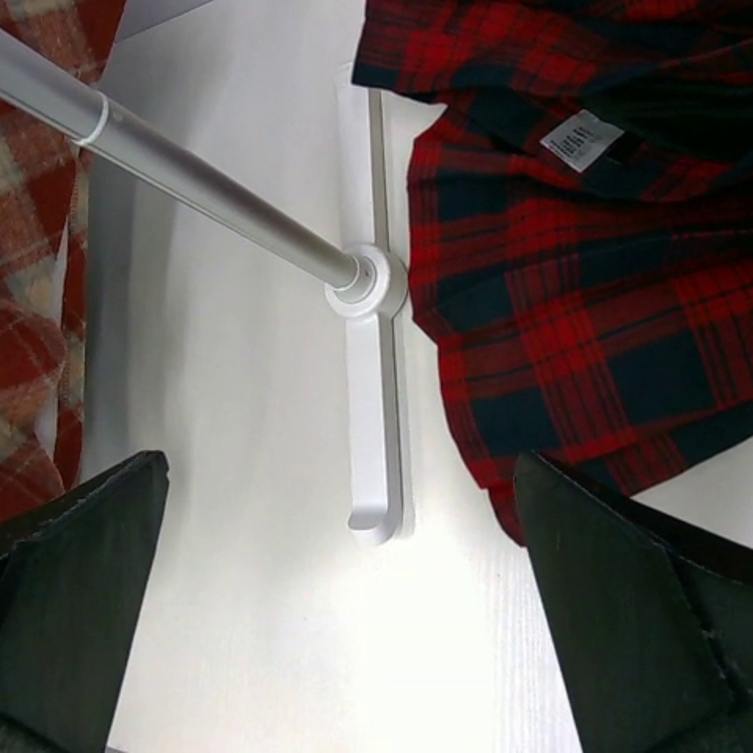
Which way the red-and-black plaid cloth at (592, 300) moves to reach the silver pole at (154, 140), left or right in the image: left.
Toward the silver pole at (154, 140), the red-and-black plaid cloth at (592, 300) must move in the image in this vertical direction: up.
